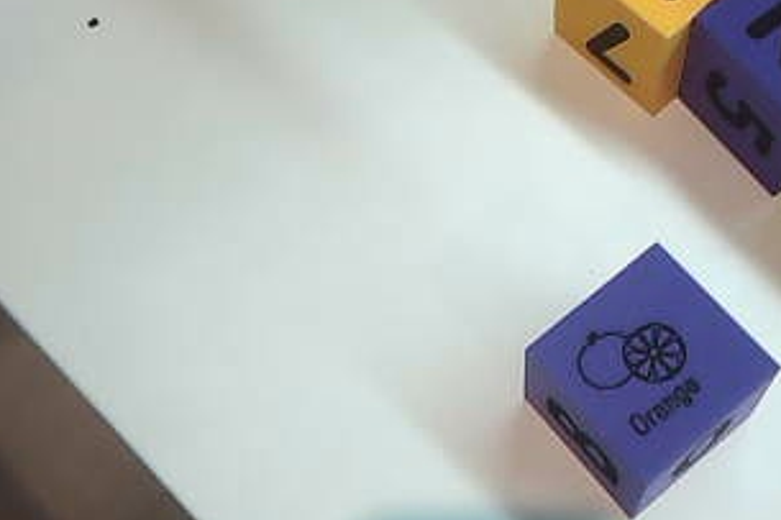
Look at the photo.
> Would moving the purple block at pixel (646,375) left or right bring it to the horizontal centre of the image?
a. left
b. right
a
> is a 8 cm opening between the fingers too small for the purple block at pixel (646,375)?
a. No
b. Yes
a
